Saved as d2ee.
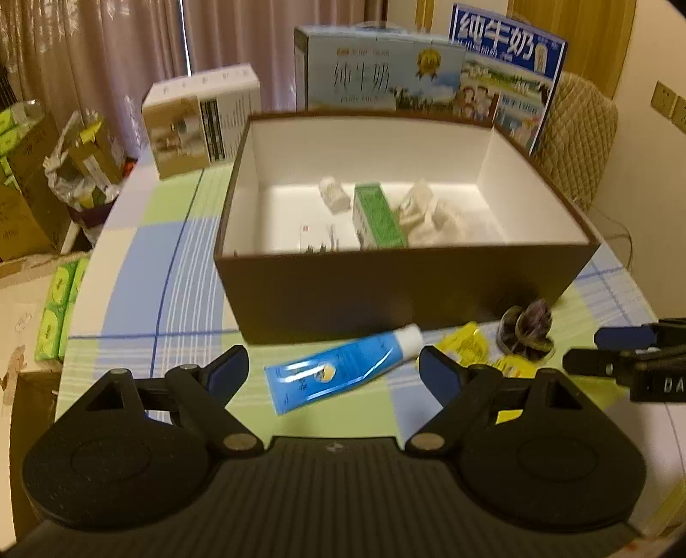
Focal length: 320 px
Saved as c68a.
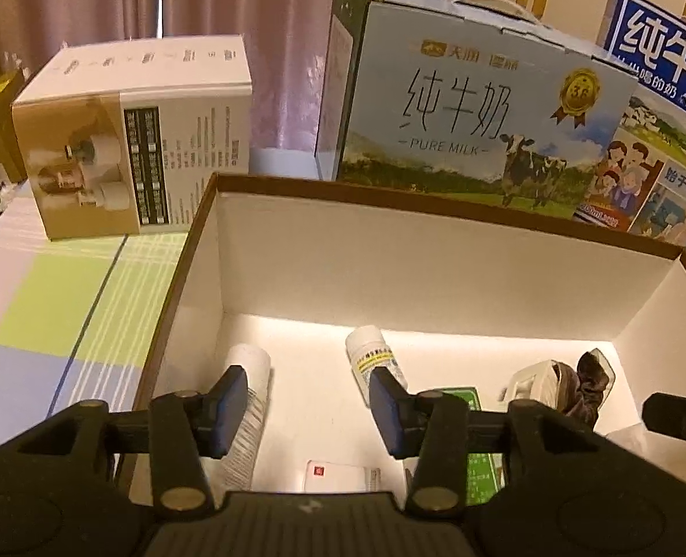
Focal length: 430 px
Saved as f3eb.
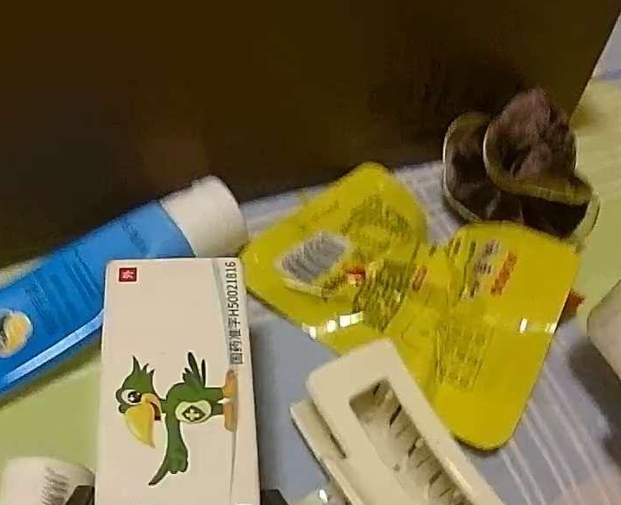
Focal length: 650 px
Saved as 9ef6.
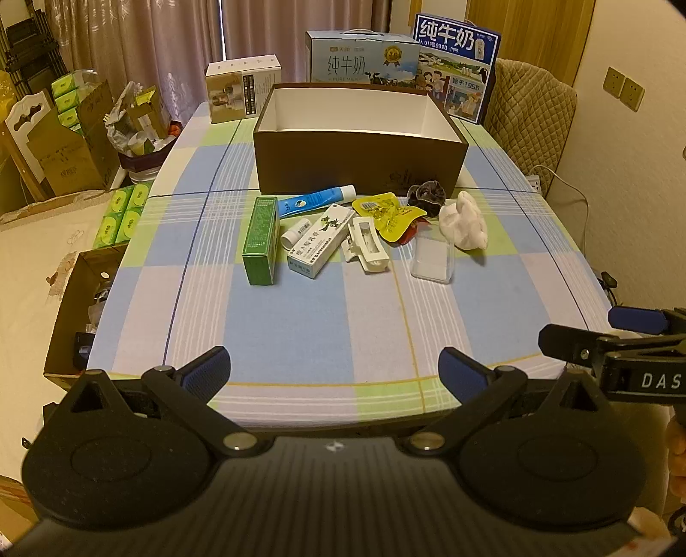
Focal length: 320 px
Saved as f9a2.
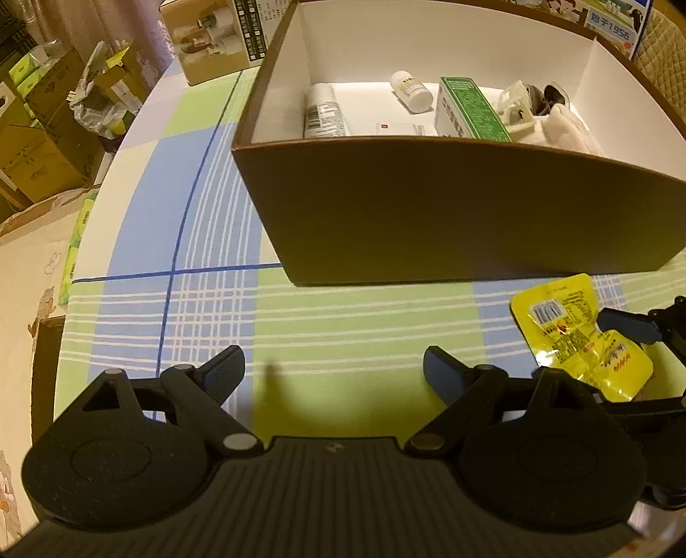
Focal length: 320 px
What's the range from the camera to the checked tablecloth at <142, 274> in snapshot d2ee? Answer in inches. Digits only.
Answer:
13.2
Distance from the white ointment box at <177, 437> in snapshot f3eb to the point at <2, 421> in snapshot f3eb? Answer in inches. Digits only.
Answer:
3.3
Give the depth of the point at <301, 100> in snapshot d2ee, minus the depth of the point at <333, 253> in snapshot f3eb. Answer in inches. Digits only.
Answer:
9.4
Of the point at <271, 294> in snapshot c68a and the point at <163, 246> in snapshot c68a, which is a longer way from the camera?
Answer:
point at <163, 246> in snapshot c68a
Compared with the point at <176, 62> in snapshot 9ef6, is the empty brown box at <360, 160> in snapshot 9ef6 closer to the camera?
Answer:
yes
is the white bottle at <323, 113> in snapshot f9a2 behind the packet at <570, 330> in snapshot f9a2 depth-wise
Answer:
yes
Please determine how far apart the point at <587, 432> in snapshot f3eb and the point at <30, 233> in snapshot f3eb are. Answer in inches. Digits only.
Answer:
8.4
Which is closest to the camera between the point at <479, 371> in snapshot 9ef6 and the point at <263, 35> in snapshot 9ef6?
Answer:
point at <479, 371> in snapshot 9ef6
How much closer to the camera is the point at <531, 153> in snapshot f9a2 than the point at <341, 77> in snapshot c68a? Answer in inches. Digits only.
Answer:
8.3
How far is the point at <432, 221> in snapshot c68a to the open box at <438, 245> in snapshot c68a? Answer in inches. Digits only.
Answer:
0.8
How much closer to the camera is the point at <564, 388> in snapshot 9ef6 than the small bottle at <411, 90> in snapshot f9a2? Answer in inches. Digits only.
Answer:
7.8
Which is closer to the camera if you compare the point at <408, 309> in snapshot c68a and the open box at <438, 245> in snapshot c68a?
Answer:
open box at <438, 245> in snapshot c68a
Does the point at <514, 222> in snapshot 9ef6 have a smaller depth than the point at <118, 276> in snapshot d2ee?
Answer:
no
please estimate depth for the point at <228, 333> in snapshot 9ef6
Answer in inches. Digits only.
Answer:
14.3
